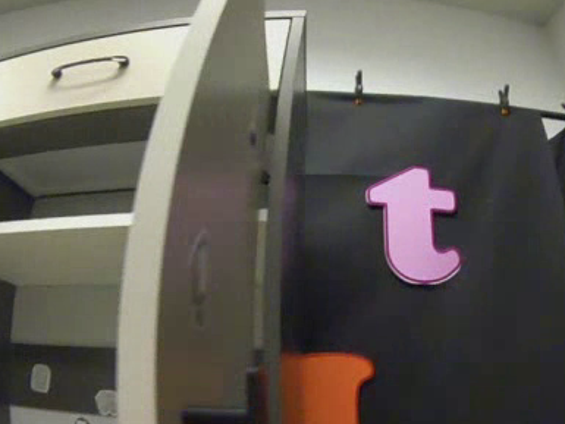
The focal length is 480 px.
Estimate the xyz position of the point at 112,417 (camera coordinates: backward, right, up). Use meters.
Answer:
(-0.654, -0.294, -0.348)

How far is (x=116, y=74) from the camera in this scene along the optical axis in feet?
1.761

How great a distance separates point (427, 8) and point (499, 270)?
1.419 meters

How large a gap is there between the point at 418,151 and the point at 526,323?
46.4 centimetres

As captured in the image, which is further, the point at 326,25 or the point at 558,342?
the point at 326,25

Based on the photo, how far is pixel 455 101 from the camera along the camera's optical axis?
1021 millimetres

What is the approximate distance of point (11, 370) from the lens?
0.695 meters

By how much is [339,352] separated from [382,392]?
112 millimetres

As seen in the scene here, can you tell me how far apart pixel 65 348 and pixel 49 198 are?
0.298 m

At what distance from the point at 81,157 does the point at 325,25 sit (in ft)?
4.308

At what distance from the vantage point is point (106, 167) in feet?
2.227

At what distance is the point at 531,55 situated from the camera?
1538mm

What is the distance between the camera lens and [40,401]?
2.199 feet

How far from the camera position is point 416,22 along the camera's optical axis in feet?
5.412

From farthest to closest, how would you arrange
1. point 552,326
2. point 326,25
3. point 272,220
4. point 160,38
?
point 326,25, point 552,326, point 160,38, point 272,220

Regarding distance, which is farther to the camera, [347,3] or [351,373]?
[347,3]

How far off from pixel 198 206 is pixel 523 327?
0.728m

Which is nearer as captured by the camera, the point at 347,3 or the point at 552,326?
the point at 552,326

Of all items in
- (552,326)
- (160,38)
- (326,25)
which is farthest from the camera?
(326,25)

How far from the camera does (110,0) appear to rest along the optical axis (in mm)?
1797

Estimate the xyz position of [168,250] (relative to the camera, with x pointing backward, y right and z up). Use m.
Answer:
(-0.177, -0.044, -0.015)

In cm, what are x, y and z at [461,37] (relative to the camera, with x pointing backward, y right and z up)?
(-159.6, 62.6, 78.8)

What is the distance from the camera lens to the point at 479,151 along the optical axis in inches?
36.94
